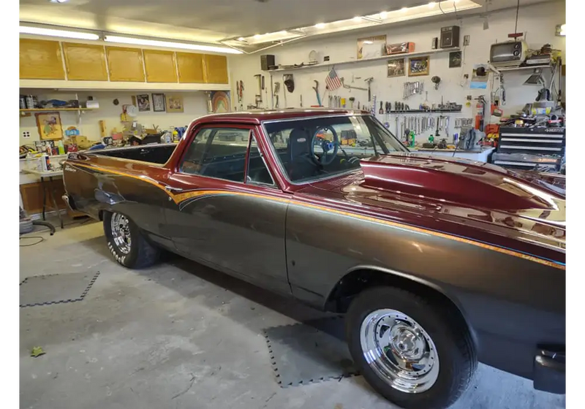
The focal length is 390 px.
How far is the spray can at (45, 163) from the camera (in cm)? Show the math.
Edge pixels: (44, 154), (46, 170)
Real size ≈ 24.3 cm
Size in the image = √((46 − 44)² + (170 − 154)²) = 16 px
Distance from the camera = focal length × real size / size in the image = 390 × 24.3 / 16 = 592.3 cm
